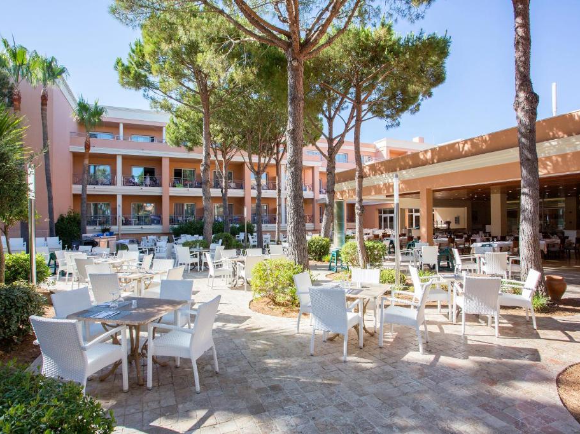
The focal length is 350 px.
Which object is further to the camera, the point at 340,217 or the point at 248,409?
the point at 340,217

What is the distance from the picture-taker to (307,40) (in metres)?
7.36

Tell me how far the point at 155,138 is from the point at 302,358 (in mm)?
23614

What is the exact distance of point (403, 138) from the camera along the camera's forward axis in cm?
3576

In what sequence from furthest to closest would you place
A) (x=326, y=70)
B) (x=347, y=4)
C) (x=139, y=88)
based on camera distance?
(x=139, y=88) → (x=326, y=70) → (x=347, y=4)

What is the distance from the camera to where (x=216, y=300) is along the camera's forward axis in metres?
3.44

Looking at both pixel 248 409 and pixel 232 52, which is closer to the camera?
pixel 248 409

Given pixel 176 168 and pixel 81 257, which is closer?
pixel 81 257

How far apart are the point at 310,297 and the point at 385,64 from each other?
7.81 m

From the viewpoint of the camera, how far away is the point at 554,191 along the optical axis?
1553 cm

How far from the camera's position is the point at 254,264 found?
7854mm

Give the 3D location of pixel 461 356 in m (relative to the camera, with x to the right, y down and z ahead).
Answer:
(1.96, 1.60, 4.08)

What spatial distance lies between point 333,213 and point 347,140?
19689 millimetres

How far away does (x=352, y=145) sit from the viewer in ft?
103

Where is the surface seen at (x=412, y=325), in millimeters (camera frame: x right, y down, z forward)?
(1426, 1273, 4150)

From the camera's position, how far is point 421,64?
9.52 meters

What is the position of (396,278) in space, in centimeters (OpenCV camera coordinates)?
(215, 125, 715)

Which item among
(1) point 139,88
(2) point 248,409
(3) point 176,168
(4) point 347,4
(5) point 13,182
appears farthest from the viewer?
(3) point 176,168

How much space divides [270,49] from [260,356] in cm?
851

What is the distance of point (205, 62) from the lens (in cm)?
931

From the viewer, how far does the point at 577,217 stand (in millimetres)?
17717

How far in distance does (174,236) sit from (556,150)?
1907 cm

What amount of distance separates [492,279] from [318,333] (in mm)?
2379
